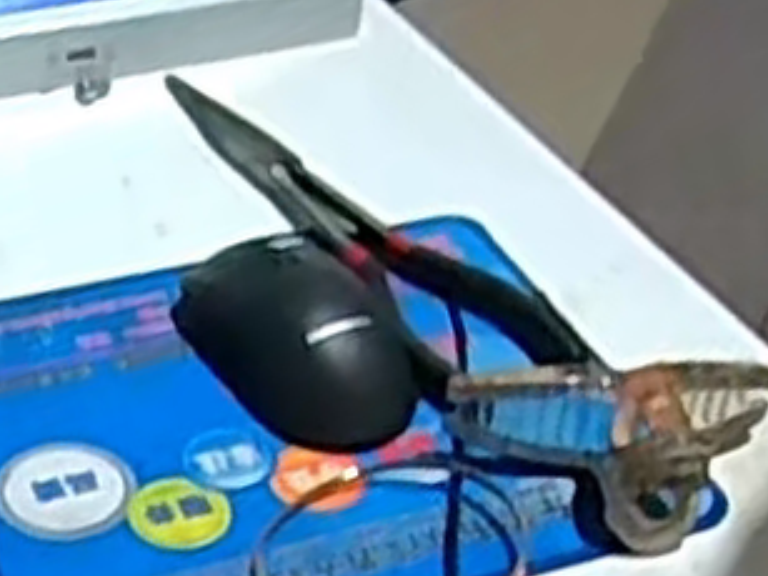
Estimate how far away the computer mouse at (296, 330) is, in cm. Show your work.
Opposite edges: (217, 253), (400, 435)
Physical span ≈ 9.5 cm
Apparent span = √((400 - 217)² + (435 - 253)²) = 258 px
Focal length ≈ 1710 px
Distance = focal length × physical span / apparent span = 1710 × 9.5 / 258 = 63.0 cm
